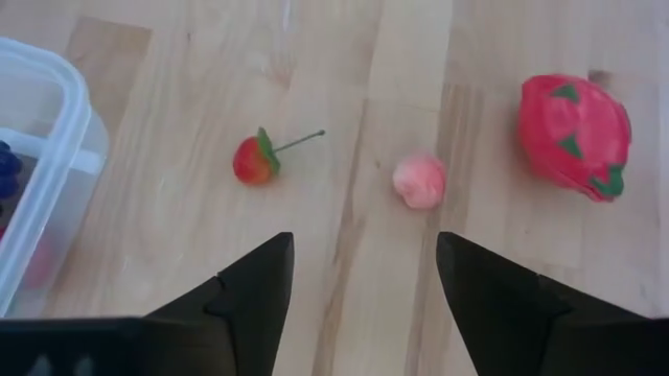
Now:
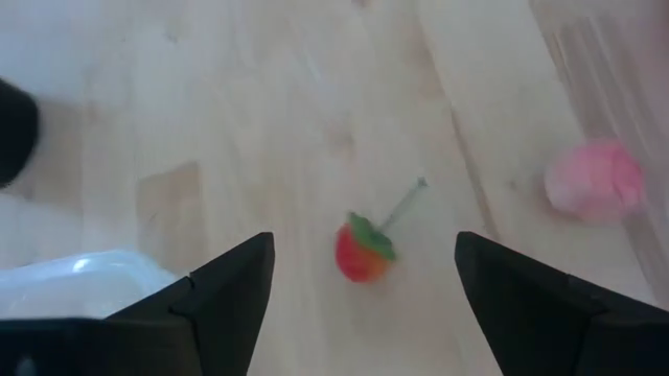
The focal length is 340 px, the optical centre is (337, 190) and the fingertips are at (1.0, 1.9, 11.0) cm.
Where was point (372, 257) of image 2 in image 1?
[262, 167]
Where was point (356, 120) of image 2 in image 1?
[298, 70]
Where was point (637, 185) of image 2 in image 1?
[439, 190]
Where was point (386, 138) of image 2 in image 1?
[313, 92]
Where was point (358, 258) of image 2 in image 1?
[251, 162]
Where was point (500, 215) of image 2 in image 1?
[361, 180]
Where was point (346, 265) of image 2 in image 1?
[239, 167]
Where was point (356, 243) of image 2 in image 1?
[255, 151]
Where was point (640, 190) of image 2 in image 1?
[440, 194]
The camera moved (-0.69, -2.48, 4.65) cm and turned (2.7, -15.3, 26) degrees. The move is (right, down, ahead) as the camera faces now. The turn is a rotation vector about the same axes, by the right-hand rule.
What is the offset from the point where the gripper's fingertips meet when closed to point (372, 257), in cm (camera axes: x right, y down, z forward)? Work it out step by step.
Same point in image 1: (262, 167)
Lens distortion: small
Corrected for the turn = (262, 167) rotated by (-2.7, 15.3, -26) degrees = (352, 197)
Parallax in y = 197 - 257 = -60 px
Pixels from centre = 197 - 190 = 7 px
Depth = (focal length * move down - pixels from centre * move ahead) / parallax = (340 * (-2.48) - 7 * 4.65) / (-60) = (-843.2 - 32.55) / (-60) = -875.75 / (-60) = 14.6 cm
Right of the camera = (x - centre x) * depth / focal length = (372 - 337) * 14.6 / 340 = 1.5 cm
Down from the camera = (y - centre y) * depth / focal length = (257 - 190) * 14.6 / 340 = 2.9 cm
From the fingertips = (right, down, depth) - fingertips = (1.5, 2.9, 14.6) - (1.0, 1.9, 11.0) = (0.5, 1.0, 3.6) cm
Between the fingers? no
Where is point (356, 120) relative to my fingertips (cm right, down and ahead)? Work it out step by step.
Same point in image 1: (298, 70)
Lens distortion: small
Corrected for the turn = (298, 70) rotated by (-2.7, 15.3, -26) degrees = (342, 97)
Parallax in y = 97 - 120 = -23 px
Pixels from centre = 97 - 190 = -93 px
Depth = (focal length * move down - pixels from centre * move ahead) / parallax = (340 * (-2.48) - (-93) * 4.65) / (-23) = (-843.2 - (-432.45)) / (-23) = -410.75 / (-23) = 17.9 cm
Right of the camera = (x - centre x) * depth / focal length = (356 - 337) * 17.9 / 340 = 1.0 cm
Down from the camera = (y - centre y) * depth / focal length = (120 - 190) * 17.9 / 340 = -3.7 cm
From the fingertips = (right, down, depth) - fingertips = (1.0, -3.7, 17.9) - (1.0, 1.9, 11.0) = (0.0, -5.6, 6.9) cm
Between the fingers? no
